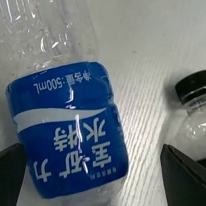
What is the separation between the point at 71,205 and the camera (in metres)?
0.151

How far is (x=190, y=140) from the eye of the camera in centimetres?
18.8

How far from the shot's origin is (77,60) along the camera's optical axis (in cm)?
21.2

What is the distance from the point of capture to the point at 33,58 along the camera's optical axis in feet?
0.678

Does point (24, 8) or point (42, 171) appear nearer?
point (42, 171)

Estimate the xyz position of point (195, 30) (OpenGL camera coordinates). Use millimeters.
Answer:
(77, 60, -234)

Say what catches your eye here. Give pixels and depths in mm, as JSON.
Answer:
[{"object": "blue-labelled bottle", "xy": [65, 131], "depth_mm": 144}]

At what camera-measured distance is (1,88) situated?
0.199 m

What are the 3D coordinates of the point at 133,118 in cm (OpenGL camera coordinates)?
(2.3, -1.2, -21.3)

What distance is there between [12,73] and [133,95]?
3.60 inches

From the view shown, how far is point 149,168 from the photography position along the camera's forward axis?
210 mm

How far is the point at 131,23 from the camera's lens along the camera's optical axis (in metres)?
0.224

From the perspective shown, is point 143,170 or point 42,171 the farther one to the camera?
point 143,170

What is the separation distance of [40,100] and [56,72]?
0.69 inches

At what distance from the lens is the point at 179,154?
12.7 centimetres

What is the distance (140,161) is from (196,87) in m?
0.070

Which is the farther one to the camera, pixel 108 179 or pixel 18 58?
pixel 18 58

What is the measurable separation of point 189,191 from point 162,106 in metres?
0.125
